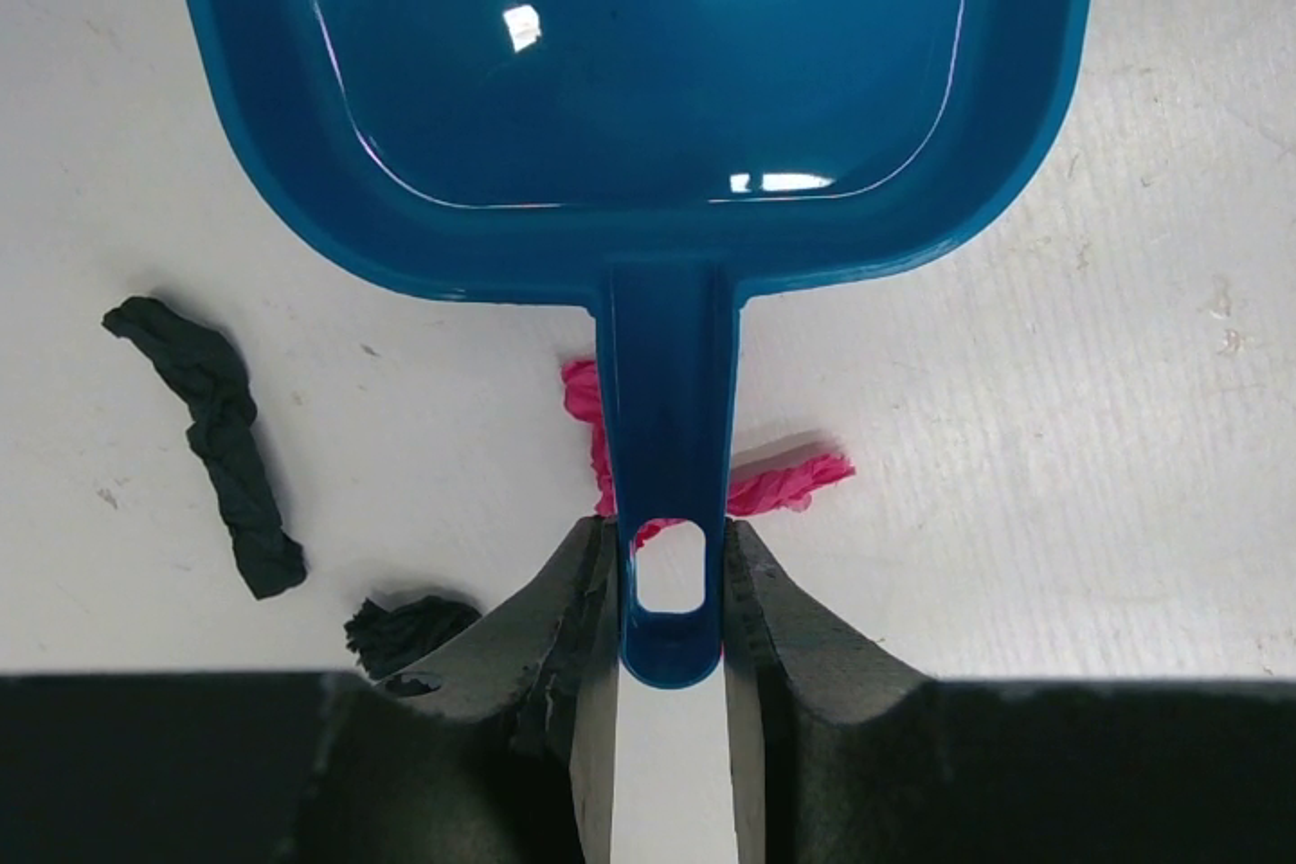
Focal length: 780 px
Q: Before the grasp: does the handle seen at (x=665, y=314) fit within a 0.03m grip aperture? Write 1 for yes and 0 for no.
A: 1
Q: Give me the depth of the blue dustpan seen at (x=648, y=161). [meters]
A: I'd say 0.123m.
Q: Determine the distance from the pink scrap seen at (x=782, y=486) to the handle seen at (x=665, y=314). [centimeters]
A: roughly 14.5cm
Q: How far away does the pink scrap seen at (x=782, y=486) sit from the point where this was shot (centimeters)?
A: Close to 24.7cm.
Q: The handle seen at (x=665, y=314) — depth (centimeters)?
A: Close to 10.9cm.
